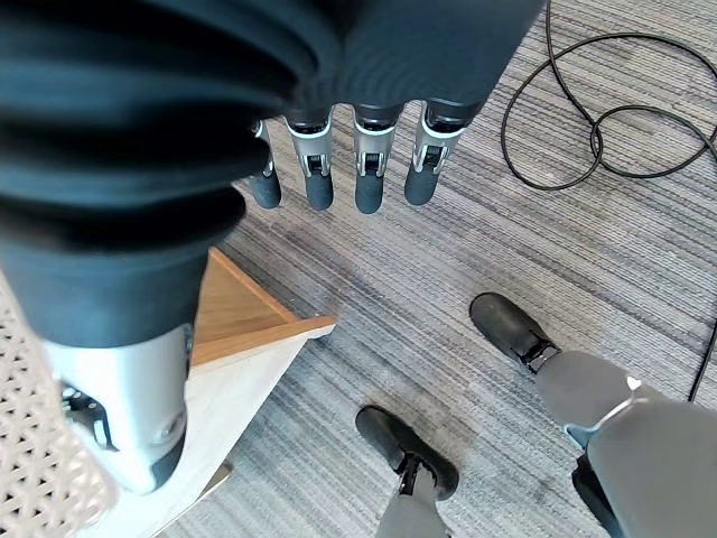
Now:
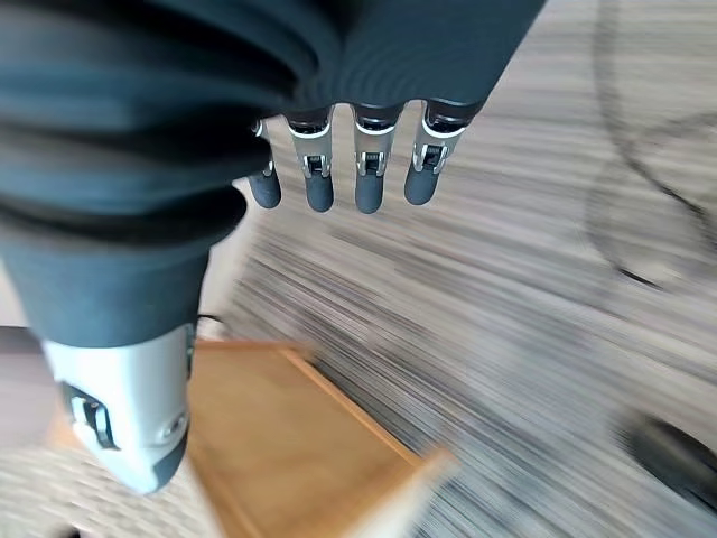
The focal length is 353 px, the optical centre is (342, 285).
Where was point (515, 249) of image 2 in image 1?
hidden
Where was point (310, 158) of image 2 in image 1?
on the gripper
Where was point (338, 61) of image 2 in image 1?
on the gripper
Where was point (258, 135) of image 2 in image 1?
on the gripper
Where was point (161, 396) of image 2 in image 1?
on the gripper
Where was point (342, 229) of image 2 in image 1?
hidden
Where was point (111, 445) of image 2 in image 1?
on the gripper
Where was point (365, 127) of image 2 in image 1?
on the gripper
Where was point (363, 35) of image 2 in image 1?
on the gripper
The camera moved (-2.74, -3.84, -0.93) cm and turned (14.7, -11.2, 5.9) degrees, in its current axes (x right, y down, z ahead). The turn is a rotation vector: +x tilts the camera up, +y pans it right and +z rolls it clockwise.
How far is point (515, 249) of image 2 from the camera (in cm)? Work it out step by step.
Same point in image 1: hidden, so can't triangulate
Estimated depth ≈ 58.9 cm
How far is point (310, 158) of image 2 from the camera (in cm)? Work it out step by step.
Same point in image 1: it moves with the camera, so can't triangulate
Estimated depth ≈ 15.9 cm
